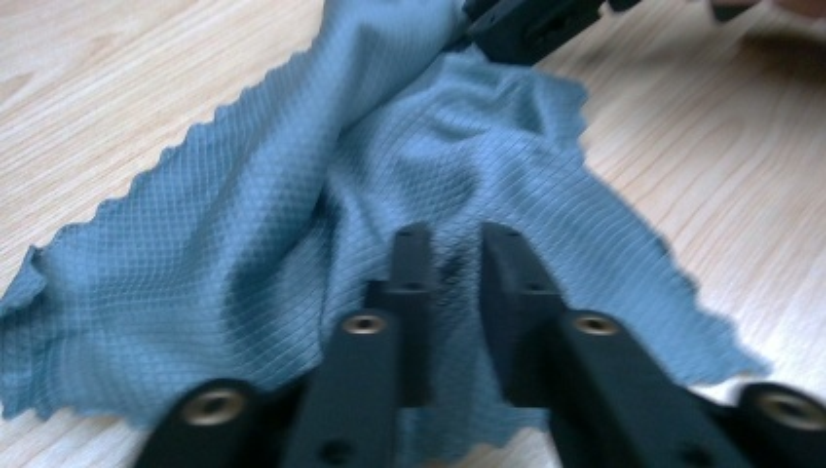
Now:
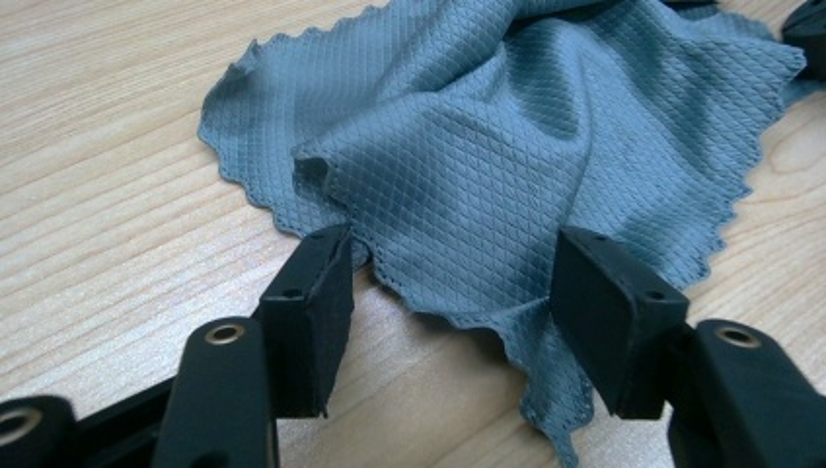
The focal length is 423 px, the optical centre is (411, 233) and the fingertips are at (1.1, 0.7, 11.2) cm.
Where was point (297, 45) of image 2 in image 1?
[92, 231]
